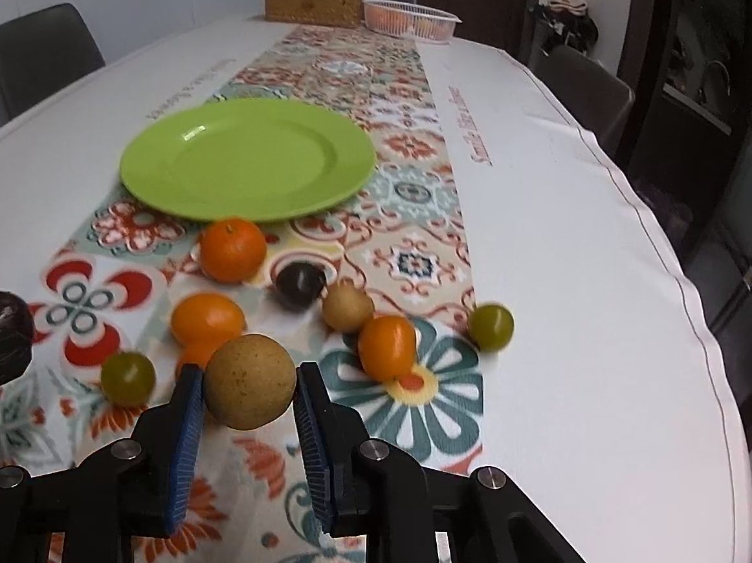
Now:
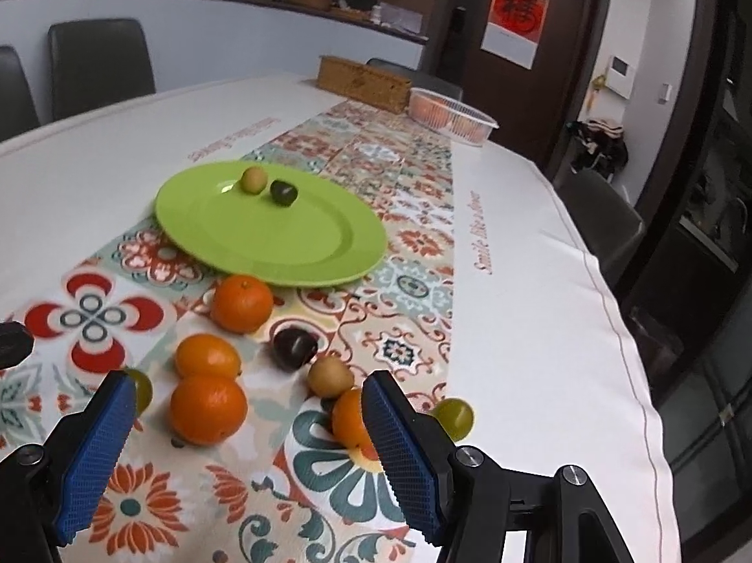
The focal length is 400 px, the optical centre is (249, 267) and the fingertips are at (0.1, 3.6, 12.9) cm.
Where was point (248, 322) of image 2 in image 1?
[244, 268]
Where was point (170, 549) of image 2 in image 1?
[213, 542]
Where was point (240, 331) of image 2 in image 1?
[237, 281]
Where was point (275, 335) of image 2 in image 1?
[276, 276]
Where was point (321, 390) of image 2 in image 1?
[341, 325]
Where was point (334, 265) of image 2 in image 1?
[323, 187]
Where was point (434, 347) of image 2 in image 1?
[451, 251]
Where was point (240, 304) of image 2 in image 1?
[230, 251]
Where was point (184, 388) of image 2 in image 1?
[187, 358]
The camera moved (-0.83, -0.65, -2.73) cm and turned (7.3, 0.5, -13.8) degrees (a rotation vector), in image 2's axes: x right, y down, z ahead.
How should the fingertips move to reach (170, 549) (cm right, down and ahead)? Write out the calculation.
In image 1: (213, 542)
Lens distortion: too large to triangulate
Estimated depth ~ 14.8 cm
Right of the camera ~ -3.6 cm
Down from the camera ~ 13.0 cm
From the fingertips = (right, down, depth) - fingertips = (-3.6, 13.0, 14.8) - (0.1, 3.6, 12.9) = (-3.7, 9.4, 1.9) cm
Between the fingers? no
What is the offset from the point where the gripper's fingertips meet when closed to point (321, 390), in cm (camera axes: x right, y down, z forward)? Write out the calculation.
In image 1: (341, 325)
Lens distortion: small
With the camera's turn undone = (341, 325) rotated by (-7.3, -0.5, 13.8) degrees = (317, 398)
Parallax in y = 398 - 390 = 8 px, too small to triangulate
Estimated depth ~ 22.4 cm
Right of the camera ~ 4.2 cm
Down from the camera ~ 7.2 cm
From the fingertips = (right, down, depth) - fingertips = (4.2, 7.2, 22.4) - (0.1, 3.6, 12.9) = (4.1, 3.6, 9.5) cm
Between the fingers? no
